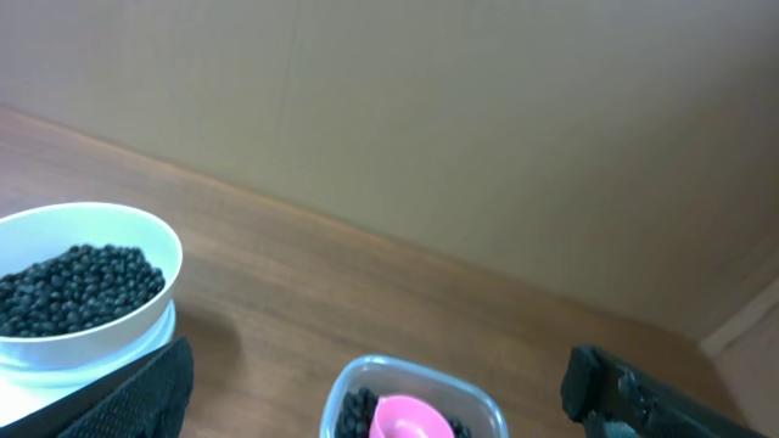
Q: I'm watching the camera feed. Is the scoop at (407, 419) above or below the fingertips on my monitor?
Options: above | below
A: below
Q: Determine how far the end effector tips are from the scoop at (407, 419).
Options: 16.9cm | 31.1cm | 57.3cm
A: 31.1cm
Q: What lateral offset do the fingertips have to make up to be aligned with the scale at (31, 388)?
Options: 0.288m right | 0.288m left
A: 0.288m left
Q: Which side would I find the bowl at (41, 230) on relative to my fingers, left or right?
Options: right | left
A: left
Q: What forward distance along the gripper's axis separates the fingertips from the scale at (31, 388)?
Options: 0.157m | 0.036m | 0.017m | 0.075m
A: 0.157m
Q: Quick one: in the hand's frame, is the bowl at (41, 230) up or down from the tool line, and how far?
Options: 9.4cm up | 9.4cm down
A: 9.4cm down
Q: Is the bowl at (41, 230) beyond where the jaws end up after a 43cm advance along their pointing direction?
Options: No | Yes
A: No
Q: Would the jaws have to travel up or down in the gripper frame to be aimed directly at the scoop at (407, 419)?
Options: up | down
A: down
